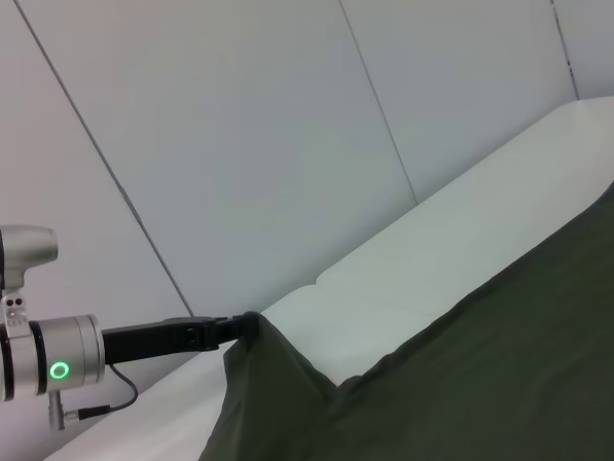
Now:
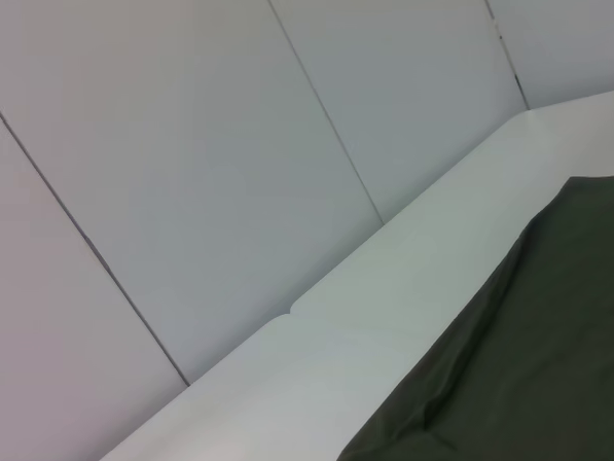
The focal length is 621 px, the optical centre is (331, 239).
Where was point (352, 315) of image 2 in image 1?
[380, 293]
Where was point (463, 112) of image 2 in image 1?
[510, 96]
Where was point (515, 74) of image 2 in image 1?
[568, 61]
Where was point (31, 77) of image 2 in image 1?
[79, 20]
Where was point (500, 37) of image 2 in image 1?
[557, 21]
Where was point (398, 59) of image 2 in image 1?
[450, 34]
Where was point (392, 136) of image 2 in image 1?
[435, 114]
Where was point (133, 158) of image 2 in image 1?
[174, 113]
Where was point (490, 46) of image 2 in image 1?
[545, 30]
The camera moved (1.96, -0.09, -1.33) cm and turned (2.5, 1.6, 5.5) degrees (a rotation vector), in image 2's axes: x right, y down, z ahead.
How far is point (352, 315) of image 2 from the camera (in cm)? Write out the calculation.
In image 1: (380, 293)
Lens distortion: small
Without the rotation = (380, 293) rotated by (-2.5, -1.6, -5.5) degrees = (369, 316)
Parallax in x = 369 - 352 = 17 px
Pixels from centre = 369 - 331 = 38 px
Depth = (focal length * move right - pixels from centre * move ahead) / parallax = (621 * 1.96 - 38 * (-1.33)) / 17 = (1217.16 - (-50.54)) / 17 = 1267.7 / 17 = 74.6 cm
